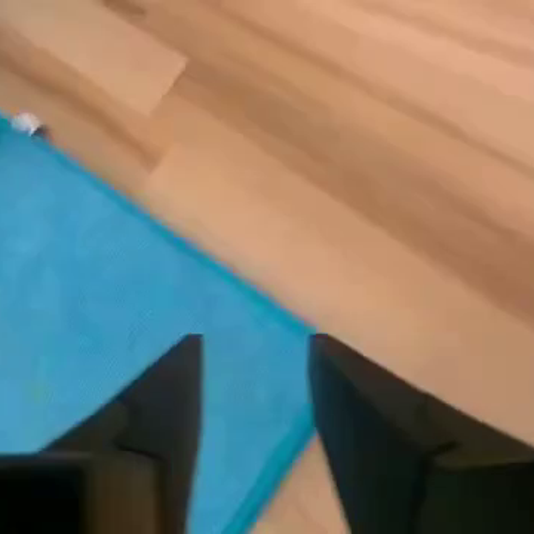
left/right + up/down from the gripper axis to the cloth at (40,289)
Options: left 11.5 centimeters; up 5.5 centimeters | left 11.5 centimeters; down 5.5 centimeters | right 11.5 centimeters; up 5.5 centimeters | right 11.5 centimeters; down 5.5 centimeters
left 11.5 centimeters; down 5.5 centimeters

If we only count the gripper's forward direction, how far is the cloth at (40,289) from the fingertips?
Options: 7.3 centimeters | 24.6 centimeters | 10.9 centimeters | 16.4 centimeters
16.4 centimeters

